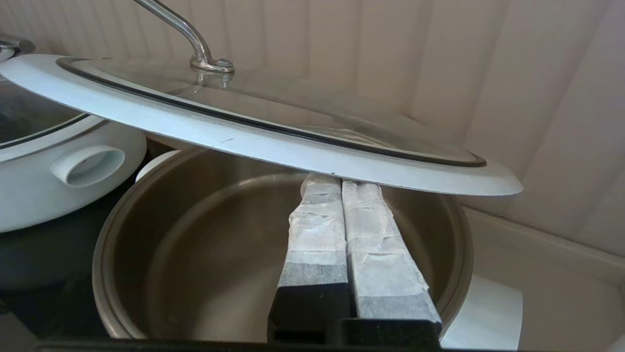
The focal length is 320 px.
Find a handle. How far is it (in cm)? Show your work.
Pixel: (83, 166)
Edge pixels: (83, 148), (94, 184)
Apparent size = sqrt((94 - 83)^2 + (184 - 148)^2) = 38 px
Actual size ≈ 4.9 cm
Depth = focal length * actual size / apparent size = 320 * 4.9 / 38 = 41.3 cm
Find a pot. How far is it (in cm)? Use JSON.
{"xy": [192, 246], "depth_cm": 35.9}
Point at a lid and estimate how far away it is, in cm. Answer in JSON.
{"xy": [33, 116], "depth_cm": 57.3}
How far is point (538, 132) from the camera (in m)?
0.35
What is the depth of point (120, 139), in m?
0.48
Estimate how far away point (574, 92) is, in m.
0.31
